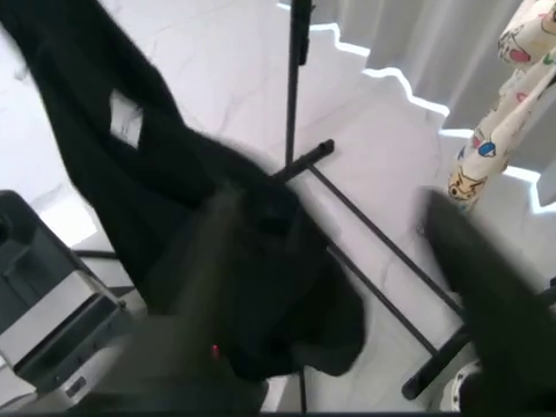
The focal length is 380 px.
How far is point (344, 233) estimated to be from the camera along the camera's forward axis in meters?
1.145

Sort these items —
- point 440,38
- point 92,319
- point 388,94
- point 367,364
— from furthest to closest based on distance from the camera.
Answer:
point 388,94 > point 440,38 > point 367,364 > point 92,319

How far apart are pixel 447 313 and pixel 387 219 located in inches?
12.83

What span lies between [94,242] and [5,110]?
66.2cm

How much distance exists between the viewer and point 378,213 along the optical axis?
46.31 inches

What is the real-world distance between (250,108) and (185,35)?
48.8 cm

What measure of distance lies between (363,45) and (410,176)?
596 millimetres

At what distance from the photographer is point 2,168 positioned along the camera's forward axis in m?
1.242

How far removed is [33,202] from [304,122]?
907 millimetres

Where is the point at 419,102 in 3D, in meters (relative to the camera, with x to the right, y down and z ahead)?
(0.535, -0.399, 1.372)

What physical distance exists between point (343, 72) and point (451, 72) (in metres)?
0.415

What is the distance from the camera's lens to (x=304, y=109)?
138.2cm

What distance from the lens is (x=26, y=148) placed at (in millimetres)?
1278

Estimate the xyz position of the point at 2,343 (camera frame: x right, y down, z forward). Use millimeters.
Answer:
(-353, 174, 499)

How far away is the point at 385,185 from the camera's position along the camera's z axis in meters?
1.226

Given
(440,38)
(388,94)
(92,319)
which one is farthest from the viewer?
(388,94)

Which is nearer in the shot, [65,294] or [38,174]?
[65,294]

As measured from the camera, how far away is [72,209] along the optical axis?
3.838 feet

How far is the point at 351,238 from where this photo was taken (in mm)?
1136

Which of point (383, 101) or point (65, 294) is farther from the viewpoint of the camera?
point (383, 101)

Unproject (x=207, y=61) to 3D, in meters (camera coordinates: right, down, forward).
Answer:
(-0.274, -0.580, 1.495)

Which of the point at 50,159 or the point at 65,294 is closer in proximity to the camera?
the point at 65,294

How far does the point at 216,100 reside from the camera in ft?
4.603
